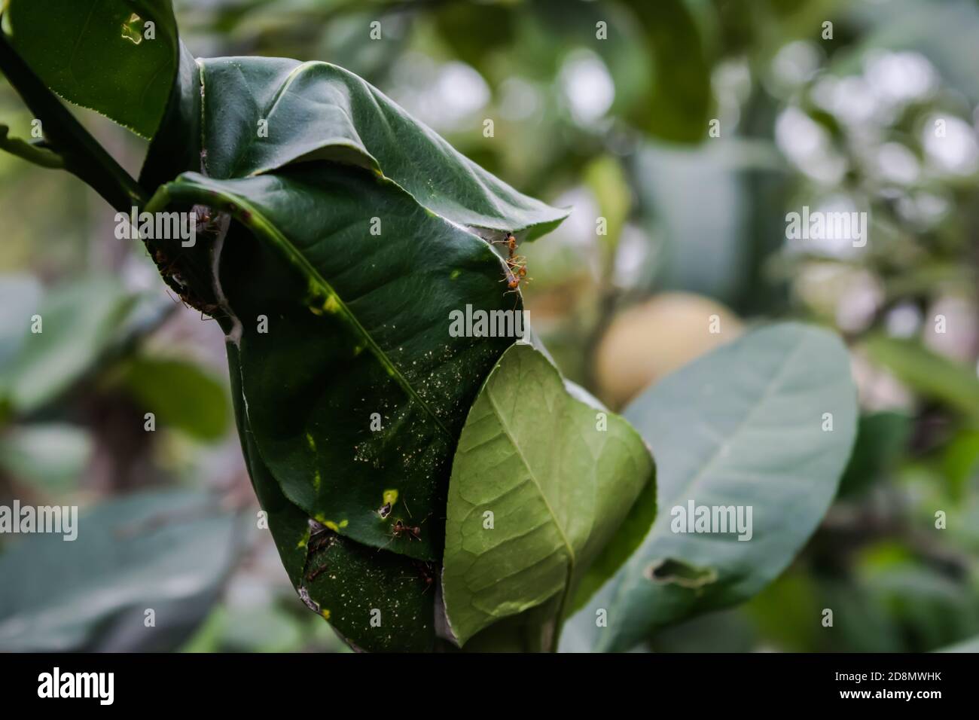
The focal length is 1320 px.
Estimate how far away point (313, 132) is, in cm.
19.8
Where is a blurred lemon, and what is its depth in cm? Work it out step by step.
Pixel: (658, 342)
Endpoints: (597, 377), (724, 306)
Apparent span = sqrt((724 - 597)**2 + (377 - 306)**2) = 145 px
True span ~ 5.5 cm
Depth = focal length * true span / apparent span = 1320 * 5.5 / 145 = 50.1 cm
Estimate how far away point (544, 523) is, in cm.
22.0
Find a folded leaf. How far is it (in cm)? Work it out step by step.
Pixel: (355, 343)
Endpoints: (303, 166), (417, 557)
Apparent span = sqrt((417 - 303)**2 + (557 - 166)**2) = 407 px
True span ~ 6.3 cm
Depth = focal length * true span / apparent span = 1320 * 6.3 / 407 = 20.4 cm
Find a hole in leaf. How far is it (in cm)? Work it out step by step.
Pixel: (681, 573)
Endpoints: (646, 569), (717, 578)
Apparent span = sqrt((717 - 646)**2 + (578 - 569)**2) = 72 px
True span ~ 1.5 cm
Depth = focal length * true span / apparent span = 1320 * 1.5 / 72 = 27.5 cm
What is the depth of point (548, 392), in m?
0.22
